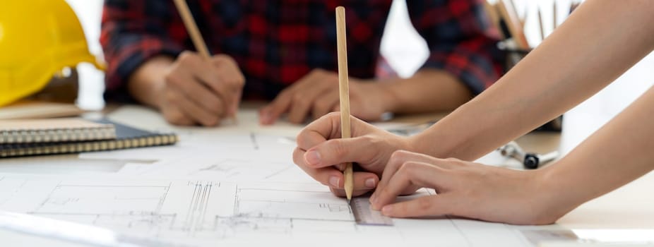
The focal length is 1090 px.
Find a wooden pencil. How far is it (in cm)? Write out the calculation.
Location: (343, 92)
Endpoints: (339, 6), (349, 202)
Apparent size = sqrt((349 - 339)^2 + (202 - 6)^2) = 196 px
True size: about 17.1 cm
Distance from the camera = focal length * true size / apparent size = 1090 * 17.1 / 196 = 95.1 cm
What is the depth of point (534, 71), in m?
0.981
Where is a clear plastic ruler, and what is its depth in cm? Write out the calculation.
Location: (368, 213)
Endpoints: (350, 202), (391, 225)
Apparent size = sqrt((391 - 350)^2 + (225 - 202)^2) = 47 px
True size: about 4.0 cm
Distance from the camera = focal length * true size / apparent size = 1090 * 4.0 / 47 = 92.8 cm
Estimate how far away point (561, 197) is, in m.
0.889
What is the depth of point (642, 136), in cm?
86.1
